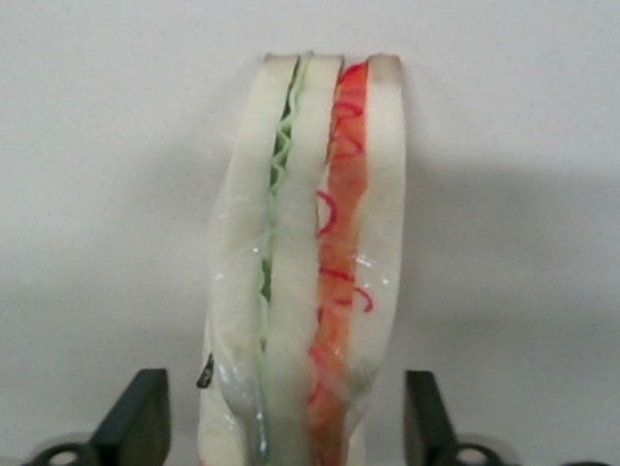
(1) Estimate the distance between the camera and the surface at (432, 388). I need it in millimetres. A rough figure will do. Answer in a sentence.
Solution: Relative to the camera, the surface at (432, 388) sits at a depth of 143 mm.
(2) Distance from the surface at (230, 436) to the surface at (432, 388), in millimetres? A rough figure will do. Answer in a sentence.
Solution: The segment joining the surface at (432, 388) and the surface at (230, 436) has a length of 58 mm.
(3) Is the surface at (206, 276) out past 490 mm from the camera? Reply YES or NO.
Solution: NO
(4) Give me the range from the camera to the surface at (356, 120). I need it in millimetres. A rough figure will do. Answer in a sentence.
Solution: From where the picture was taken, the surface at (356, 120) is about 173 mm away.
